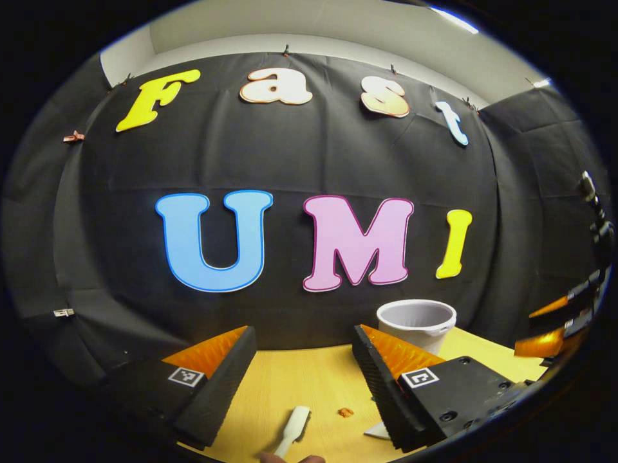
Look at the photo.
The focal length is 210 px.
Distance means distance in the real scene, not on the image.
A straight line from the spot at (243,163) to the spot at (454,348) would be 94.2 centimetres long.
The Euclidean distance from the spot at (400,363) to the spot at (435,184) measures 61.3 centimetres.
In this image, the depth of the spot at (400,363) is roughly 7.7 centimetres.
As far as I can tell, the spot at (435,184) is 52.8 centimetres from the camera.
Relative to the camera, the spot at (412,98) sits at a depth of 53.1 centimetres.
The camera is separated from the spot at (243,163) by 45.4 centimetres.
